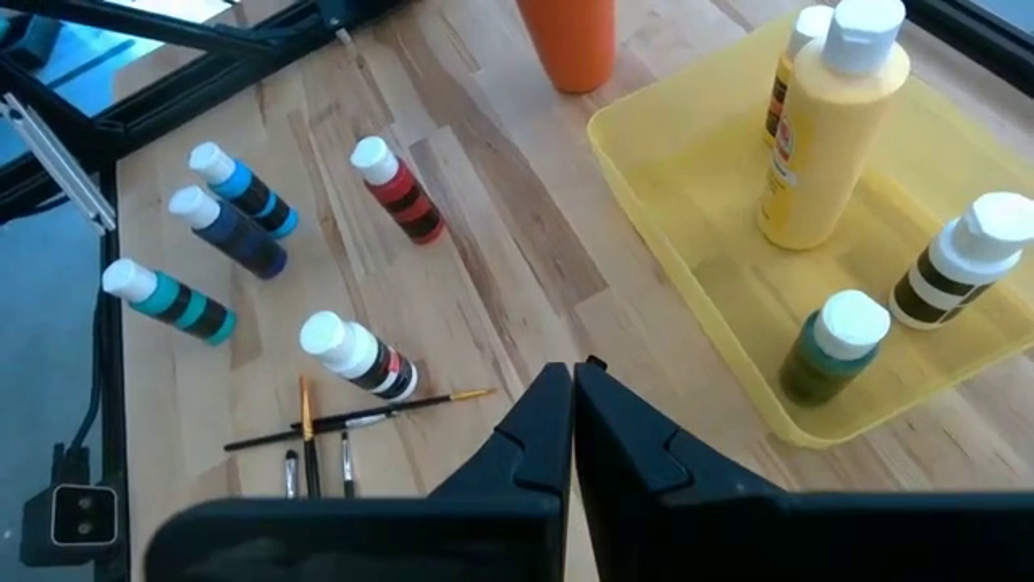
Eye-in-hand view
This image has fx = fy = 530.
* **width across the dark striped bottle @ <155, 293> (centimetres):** 3.2
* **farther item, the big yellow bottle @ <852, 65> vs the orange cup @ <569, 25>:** orange cup
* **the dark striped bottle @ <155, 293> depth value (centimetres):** 38.8
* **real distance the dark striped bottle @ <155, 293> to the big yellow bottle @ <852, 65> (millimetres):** 463
